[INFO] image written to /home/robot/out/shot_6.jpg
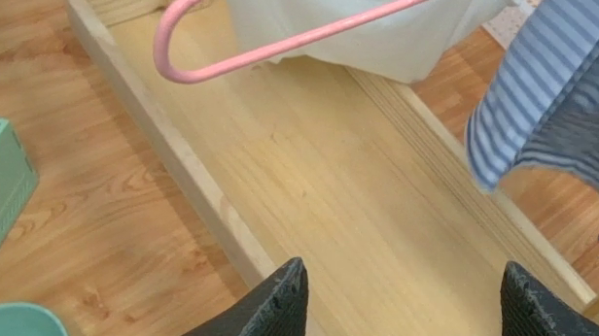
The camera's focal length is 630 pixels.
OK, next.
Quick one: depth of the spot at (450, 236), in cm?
The spot at (450, 236) sits about 60.2 cm away.

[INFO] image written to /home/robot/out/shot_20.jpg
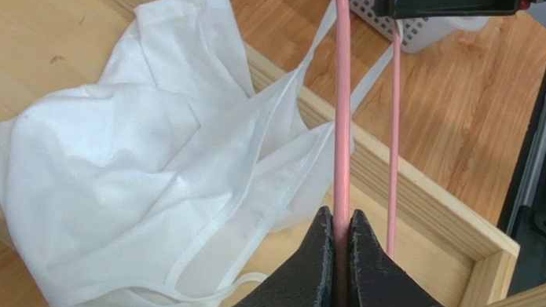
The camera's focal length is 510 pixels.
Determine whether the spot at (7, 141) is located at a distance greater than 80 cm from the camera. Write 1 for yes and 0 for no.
0

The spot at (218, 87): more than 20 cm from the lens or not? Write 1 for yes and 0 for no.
1

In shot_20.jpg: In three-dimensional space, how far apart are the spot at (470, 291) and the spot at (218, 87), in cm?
Roughly 30.2 cm.

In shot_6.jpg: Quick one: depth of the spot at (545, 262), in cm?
I'd estimate 54.9 cm.

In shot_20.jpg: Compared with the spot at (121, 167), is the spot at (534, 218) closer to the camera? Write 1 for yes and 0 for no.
0

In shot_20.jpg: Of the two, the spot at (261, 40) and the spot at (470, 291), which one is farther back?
Farther: the spot at (261, 40)

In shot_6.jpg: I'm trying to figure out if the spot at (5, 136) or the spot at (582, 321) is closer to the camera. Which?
The spot at (582, 321) is the nearer one.

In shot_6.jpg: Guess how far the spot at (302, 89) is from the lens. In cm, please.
68.9 cm or so.

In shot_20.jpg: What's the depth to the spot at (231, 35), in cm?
The spot at (231, 35) sits about 45.4 cm away.

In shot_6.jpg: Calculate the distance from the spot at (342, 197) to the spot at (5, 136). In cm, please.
About 28.6 cm apart.

